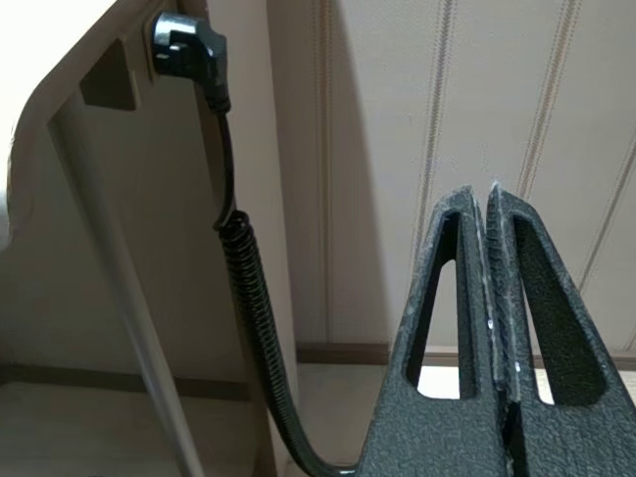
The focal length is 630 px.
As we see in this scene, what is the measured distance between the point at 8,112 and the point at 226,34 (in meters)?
0.227

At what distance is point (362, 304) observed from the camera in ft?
3.319

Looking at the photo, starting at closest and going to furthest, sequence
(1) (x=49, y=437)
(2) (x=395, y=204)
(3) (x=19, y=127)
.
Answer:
(3) (x=19, y=127), (2) (x=395, y=204), (1) (x=49, y=437)

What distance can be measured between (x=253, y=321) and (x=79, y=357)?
0.631 meters

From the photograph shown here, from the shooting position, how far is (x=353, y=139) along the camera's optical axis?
0.752 meters

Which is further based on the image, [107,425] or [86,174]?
[107,425]

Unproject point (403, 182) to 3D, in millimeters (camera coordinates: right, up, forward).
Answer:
(110, 72, 797)

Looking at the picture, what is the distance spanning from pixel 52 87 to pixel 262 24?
0.331 metres

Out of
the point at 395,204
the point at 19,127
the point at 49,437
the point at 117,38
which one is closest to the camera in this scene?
the point at 19,127

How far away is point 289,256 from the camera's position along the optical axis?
0.930 m

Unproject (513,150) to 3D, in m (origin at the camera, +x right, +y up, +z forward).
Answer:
(0.237, 0.108, 0.737)

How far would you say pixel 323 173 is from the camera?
799 millimetres

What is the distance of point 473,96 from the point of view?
2.245 feet

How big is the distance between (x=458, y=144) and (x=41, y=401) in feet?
2.774

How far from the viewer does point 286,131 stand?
754 millimetres

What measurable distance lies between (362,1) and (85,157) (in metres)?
0.354

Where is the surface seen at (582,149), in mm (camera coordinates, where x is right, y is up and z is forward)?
(322, 110, 723)

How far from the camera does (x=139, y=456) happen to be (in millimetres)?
1078

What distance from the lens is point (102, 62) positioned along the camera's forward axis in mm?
387

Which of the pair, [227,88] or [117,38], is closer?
[117,38]

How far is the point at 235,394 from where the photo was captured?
3.697 ft

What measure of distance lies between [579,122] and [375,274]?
384 mm

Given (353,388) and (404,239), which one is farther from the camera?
(353,388)
